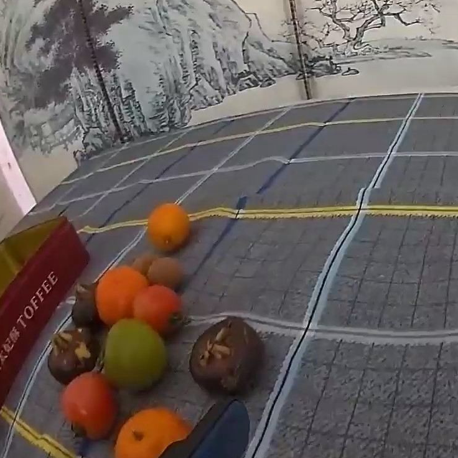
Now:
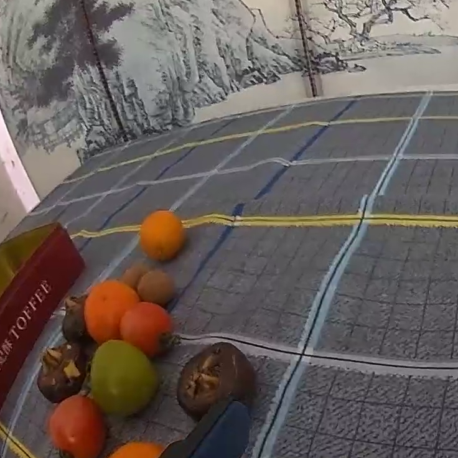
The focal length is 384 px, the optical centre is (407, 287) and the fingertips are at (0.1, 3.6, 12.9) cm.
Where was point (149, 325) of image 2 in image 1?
[160, 305]
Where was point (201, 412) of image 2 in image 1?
[213, 383]
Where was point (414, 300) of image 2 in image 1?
[409, 279]
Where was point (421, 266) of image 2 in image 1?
[415, 250]
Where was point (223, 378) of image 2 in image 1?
[234, 349]
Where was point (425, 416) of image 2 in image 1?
[422, 377]
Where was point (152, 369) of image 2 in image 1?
[163, 346]
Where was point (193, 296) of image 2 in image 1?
[201, 281]
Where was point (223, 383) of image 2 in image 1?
[234, 354]
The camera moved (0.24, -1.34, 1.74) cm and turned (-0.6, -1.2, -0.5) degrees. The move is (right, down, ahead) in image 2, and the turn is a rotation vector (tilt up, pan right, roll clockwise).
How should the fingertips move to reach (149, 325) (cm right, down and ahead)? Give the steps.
Same point in image 1: (160, 305)
Lens distortion: too large to triangulate
Estimated depth ≈ 16.7 cm
Right of the camera ≈ -13.5 cm
Down from the camera ≈ 2.0 cm
From the fingertips = (right, down, depth) - fingertips = (-13.5, 2.0, 16.7) - (0.1, 3.6, 12.9) = (-13.6, -1.6, 3.8) cm
Between the fingers? no
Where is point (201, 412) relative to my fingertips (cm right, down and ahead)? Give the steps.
Same point in image 1: (213, 383)
Lens distortion: too large to triangulate
Estimated depth ≈ 13.6 cm
Right of the camera ≈ -8.5 cm
Down from the camera ≈ 5.2 cm
From the fingertips = (right, down, depth) - fingertips = (-8.5, 5.2, 13.6) - (0.1, 3.6, 12.9) = (-8.6, 1.6, 0.7) cm
Between the fingers? no
